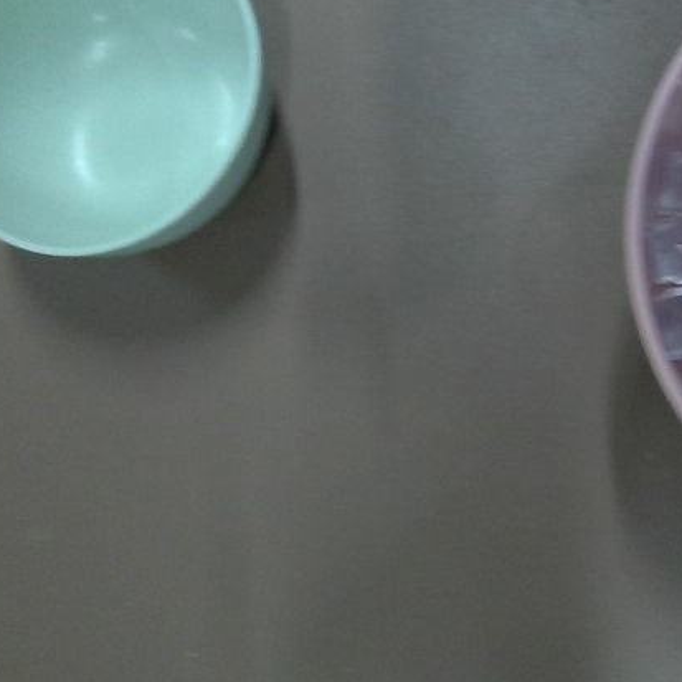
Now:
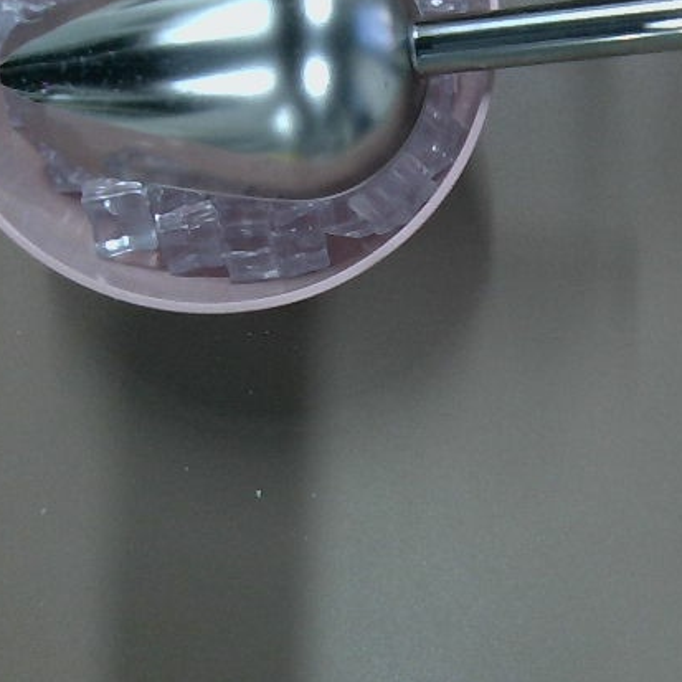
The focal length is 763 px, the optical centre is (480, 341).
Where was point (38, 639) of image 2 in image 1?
out of view
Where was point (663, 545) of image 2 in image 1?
out of view
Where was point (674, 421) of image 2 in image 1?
out of view
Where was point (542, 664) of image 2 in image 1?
out of view
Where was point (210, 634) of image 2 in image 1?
out of view
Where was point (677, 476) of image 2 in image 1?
out of view
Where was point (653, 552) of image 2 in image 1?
out of view
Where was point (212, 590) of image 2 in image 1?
out of view
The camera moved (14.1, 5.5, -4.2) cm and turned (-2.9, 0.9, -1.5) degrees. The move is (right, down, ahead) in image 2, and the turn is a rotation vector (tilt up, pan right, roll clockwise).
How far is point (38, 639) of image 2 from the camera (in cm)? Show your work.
In image 1: out of view, so can't triangulate
Depth by eye: about 35.1 cm
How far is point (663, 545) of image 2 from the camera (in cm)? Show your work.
In image 1: out of view, so can't triangulate
Depth by eye: about 36.7 cm
